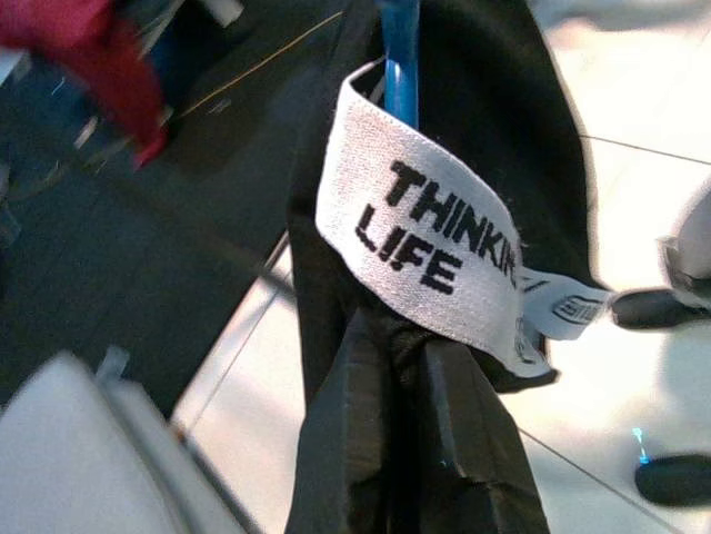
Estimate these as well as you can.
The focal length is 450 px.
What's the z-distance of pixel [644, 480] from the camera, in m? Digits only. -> 0.610
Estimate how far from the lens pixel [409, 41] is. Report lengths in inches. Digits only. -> 3.7
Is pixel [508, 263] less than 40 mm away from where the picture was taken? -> no
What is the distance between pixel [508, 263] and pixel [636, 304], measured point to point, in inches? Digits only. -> 28.3
